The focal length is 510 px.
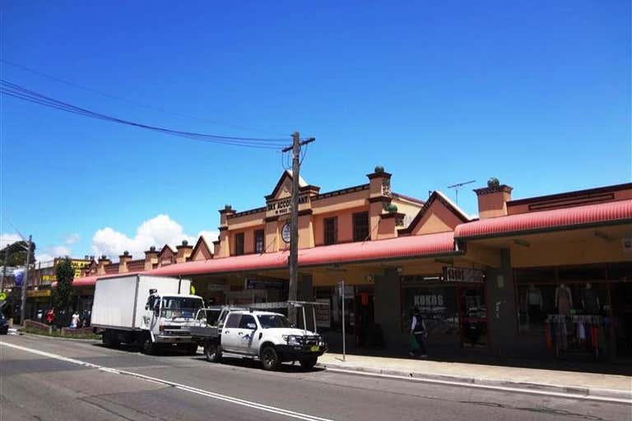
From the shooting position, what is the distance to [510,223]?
14.9 metres

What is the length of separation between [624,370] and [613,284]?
9.18ft

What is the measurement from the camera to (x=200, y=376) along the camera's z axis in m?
13.9

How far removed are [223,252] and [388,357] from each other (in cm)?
1543

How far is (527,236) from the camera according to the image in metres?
15.2

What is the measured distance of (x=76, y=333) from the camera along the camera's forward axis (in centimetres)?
3316

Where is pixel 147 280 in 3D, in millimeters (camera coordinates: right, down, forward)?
(-7339, 3068, 22219)

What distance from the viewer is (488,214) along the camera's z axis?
18.0m

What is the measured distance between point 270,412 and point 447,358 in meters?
9.89

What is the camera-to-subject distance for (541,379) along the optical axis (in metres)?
12.5

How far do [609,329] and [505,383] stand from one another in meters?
5.47

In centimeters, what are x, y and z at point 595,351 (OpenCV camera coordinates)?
(843, 426, 1537)

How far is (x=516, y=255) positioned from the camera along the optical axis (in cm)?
1747

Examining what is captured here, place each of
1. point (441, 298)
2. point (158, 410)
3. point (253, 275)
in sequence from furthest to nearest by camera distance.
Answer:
point (253, 275) > point (441, 298) > point (158, 410)

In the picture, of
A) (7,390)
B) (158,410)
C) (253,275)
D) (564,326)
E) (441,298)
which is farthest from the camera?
(253,275)

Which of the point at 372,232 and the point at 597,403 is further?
the point at 372,232

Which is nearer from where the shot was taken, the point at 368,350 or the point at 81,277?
the point at 368,350

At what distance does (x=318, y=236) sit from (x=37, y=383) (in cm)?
1452

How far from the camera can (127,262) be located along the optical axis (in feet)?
139

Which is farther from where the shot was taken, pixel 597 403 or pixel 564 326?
pixel 564 326

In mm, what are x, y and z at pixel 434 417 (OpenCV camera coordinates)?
(1989, 3462, 8523)

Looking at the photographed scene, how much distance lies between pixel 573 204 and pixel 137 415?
44.9 ft

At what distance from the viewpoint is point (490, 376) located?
13125mm
